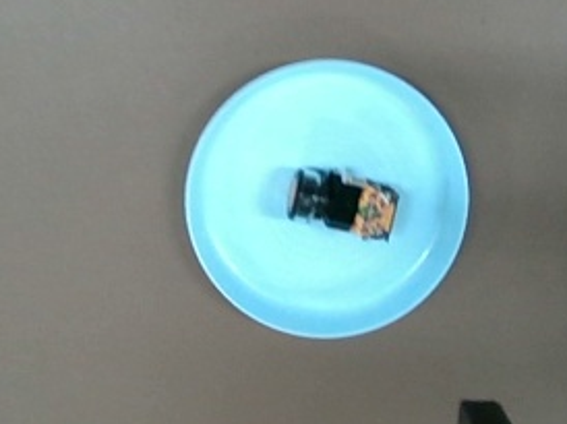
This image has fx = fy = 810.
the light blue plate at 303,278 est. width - 18.6 cm
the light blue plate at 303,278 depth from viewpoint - 54.9 cm
